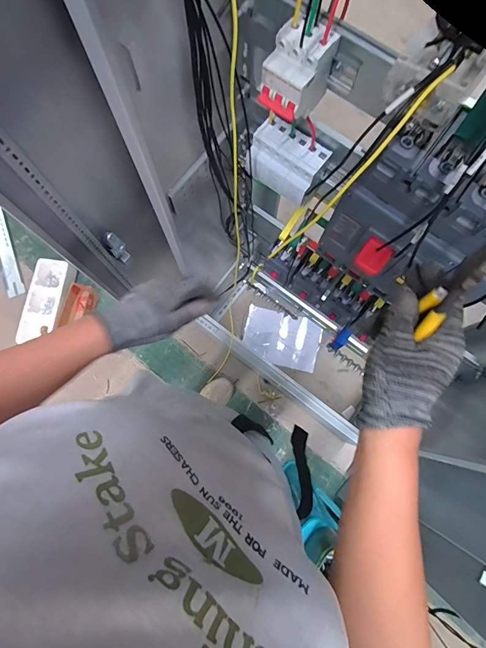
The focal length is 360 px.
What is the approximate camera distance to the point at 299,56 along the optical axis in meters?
0.38

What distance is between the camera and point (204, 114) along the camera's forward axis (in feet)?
1.55

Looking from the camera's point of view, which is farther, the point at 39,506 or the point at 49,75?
the point at 49,75

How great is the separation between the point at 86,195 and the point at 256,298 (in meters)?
0.93

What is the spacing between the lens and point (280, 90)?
404 millimetres

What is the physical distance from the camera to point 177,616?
165 millimetres

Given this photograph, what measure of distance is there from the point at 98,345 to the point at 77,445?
19.7cm

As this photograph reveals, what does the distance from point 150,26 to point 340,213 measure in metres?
0.28

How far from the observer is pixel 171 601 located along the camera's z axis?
0.17 m

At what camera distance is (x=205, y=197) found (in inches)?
28.78

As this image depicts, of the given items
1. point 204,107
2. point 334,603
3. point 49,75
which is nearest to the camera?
point 334,603

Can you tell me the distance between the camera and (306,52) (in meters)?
0.38

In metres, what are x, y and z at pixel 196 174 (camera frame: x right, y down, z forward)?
(-0.080, -0.257, 0.622)

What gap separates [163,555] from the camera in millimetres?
186

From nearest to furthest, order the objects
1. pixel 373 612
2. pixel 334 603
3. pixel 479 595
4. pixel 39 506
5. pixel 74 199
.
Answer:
1. pixel 39 506
2. pixel 334 603
3. pixel 373 612
4. pixel 74 199
5. pixel 479 595

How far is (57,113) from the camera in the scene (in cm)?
41.3

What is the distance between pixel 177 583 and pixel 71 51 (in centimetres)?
47.6

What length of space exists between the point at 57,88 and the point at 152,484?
412 mm

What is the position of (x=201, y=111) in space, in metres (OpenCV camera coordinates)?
(-0.054, -0.274, 0.466)

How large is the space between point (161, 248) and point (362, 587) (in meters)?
0.69

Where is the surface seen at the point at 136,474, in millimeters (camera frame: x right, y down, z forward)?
(-62, 87, 209)

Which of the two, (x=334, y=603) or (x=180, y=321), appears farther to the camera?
(x=180, y=321)

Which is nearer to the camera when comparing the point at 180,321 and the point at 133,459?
the point at 133,459
